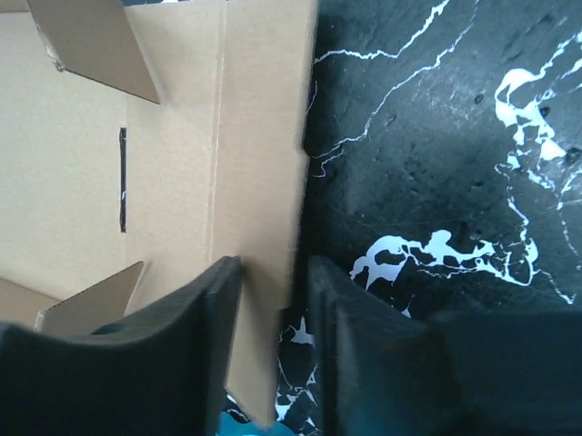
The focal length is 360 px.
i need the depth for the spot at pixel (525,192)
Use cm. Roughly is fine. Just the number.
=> 12
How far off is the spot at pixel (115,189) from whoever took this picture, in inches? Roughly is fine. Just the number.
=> 8
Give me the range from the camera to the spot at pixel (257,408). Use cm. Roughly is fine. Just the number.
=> 16
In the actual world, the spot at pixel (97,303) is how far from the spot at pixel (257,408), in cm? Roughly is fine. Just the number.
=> 9
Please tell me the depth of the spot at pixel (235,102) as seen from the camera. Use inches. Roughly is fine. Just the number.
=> 6
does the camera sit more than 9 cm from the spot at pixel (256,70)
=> Yes.
